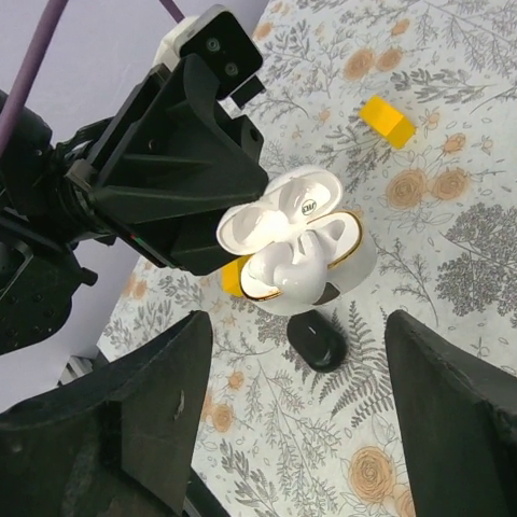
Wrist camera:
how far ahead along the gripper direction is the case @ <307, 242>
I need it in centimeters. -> 3.6cm
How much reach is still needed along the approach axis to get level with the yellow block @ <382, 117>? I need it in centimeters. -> 29.5cm
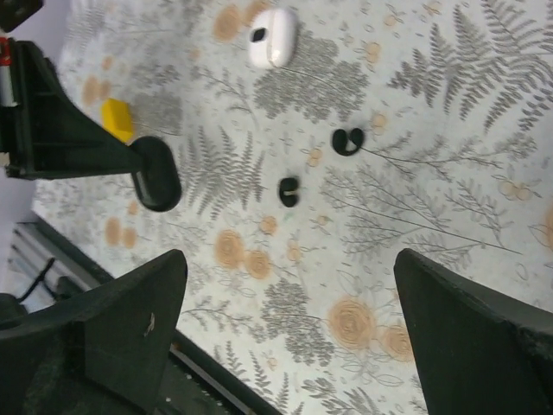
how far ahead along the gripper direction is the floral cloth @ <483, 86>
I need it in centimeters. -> 14.7cm
